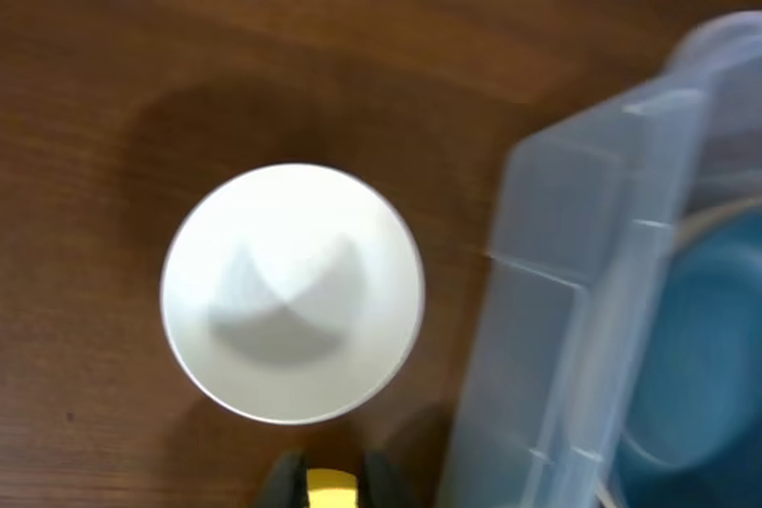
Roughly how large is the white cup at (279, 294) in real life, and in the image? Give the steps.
Physical size: about 12.1 cm
Edge pixels: (162, 294), (422, 294)
Apparent size = 422 - 162 = 260 px
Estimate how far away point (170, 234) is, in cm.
27.1
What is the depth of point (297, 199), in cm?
27.1
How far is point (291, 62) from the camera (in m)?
0.271
